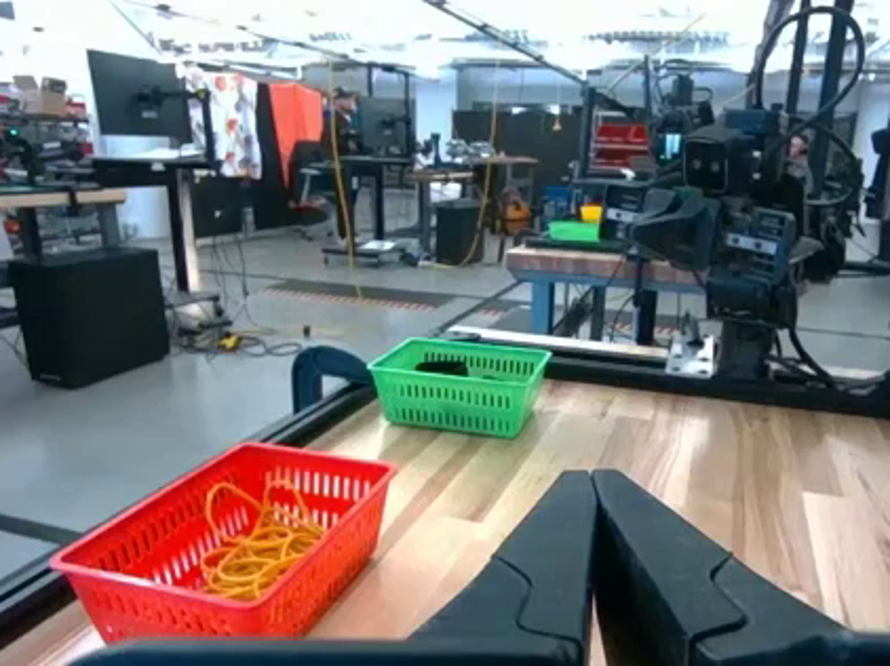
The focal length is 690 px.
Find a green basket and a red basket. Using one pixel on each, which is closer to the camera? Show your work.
Green basket: pixel (479, 403), depth ≈ 60.7 cm
Red basket: pixel (146, 610), depth ≈ 31.1 cm
Compare the depths: 31.1 < 60.7
Answer: red basket
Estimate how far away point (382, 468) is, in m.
0.424
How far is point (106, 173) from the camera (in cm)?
368.0
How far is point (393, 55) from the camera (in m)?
4.656
